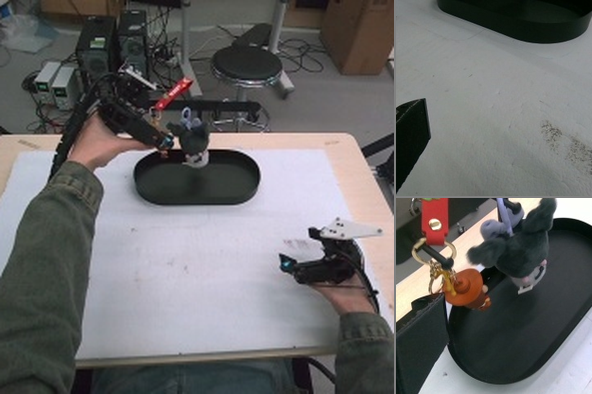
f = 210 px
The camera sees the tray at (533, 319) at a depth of 30 cm.
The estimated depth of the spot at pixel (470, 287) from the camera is 20 cm.
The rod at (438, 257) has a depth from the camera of 14 cm.
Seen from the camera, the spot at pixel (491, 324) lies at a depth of 30 cm.
